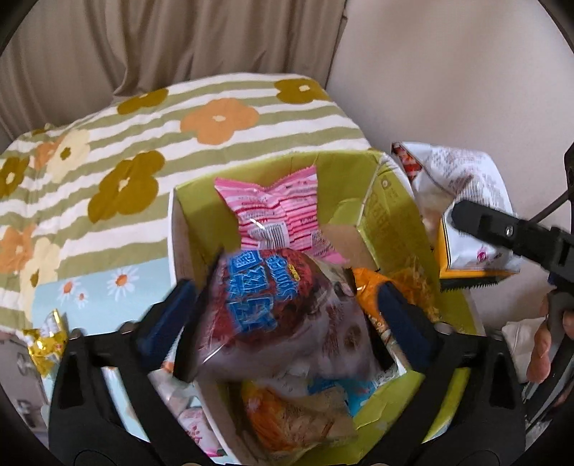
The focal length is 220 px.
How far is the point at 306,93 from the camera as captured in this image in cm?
85.9

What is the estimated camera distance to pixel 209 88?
2.638 feet

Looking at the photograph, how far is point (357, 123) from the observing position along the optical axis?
999mm

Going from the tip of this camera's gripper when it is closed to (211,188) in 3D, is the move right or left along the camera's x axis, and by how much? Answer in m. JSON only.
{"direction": "left", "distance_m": 0.071}

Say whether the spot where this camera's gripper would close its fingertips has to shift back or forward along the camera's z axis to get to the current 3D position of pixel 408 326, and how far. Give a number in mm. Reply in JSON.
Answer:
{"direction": "back", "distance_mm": 58}

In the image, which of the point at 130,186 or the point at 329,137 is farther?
the point at 329,137

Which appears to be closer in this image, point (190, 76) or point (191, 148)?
point (191, 148)

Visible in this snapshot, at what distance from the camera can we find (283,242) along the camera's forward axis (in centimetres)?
18.2

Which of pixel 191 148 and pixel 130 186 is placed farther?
pixel 191 148

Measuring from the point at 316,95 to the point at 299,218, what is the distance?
860mm

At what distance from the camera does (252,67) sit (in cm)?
103.2

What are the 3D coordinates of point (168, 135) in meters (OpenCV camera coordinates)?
(-0.418, -0.295, 0.658)

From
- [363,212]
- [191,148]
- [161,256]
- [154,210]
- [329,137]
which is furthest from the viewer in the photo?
[329,137]

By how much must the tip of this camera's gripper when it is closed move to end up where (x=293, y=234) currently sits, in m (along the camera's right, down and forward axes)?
(0.006, -0.022, 0.056)

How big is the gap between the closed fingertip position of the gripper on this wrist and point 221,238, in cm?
13.7

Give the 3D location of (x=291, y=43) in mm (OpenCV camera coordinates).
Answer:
(23, -985, 947)

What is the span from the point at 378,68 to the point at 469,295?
3.133 ft

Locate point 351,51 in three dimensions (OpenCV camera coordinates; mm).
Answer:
(322, -837, 836)

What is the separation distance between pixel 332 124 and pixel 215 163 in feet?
1.43

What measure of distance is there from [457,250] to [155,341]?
0.471 ft

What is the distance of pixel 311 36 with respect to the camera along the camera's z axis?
873 mm

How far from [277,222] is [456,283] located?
141 mm

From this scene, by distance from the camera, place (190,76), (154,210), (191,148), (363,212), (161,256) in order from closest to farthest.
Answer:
1. (363,212)
2. (161,256)
3. (154,210)
4. (191,148)
5. (190,76)

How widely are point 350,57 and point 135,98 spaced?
107.5cm

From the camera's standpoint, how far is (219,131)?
0.69 m

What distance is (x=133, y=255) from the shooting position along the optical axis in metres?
0.43

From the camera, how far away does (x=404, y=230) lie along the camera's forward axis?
0.24m
